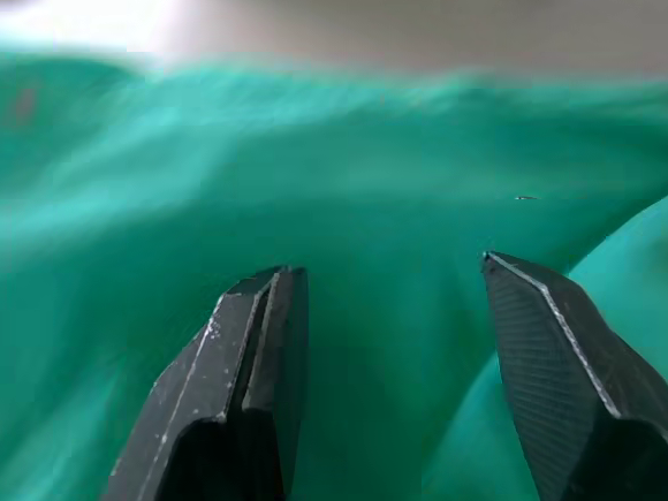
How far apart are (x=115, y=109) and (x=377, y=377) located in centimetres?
9.7

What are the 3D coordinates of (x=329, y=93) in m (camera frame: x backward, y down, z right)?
(-0.134, -0.046, -0.001)

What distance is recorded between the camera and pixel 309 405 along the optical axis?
86 millimetres

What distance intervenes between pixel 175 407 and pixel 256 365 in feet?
0.037

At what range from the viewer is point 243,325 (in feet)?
0.225

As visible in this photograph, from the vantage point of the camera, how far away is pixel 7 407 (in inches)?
3.10

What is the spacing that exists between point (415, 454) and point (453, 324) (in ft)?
0.098

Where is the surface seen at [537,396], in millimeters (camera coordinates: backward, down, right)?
(-72, 24, 33)

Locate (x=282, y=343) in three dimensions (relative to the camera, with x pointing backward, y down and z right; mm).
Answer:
(-67, 14, -7)

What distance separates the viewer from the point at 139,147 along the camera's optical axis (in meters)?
0.111

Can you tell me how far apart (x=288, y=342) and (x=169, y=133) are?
2.80 inches

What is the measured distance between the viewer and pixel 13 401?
0.079 meters

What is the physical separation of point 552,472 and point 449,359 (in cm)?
3.4

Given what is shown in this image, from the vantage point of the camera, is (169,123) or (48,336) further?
(169,123)

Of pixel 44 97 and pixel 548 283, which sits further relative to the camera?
pixel 44 97

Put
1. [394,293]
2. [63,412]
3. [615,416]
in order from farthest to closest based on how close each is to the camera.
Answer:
1. [394,293]
2. [63,412]
3. [615,416]

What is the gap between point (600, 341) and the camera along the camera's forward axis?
0.204 ft

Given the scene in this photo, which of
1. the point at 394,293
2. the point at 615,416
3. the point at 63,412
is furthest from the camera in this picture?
the point at 394,293

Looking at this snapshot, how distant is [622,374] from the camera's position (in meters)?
0.058

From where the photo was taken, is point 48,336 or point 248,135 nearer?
point 48,336

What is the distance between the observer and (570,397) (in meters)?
0.062

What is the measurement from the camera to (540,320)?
0.071 m

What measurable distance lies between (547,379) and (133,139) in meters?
0.106
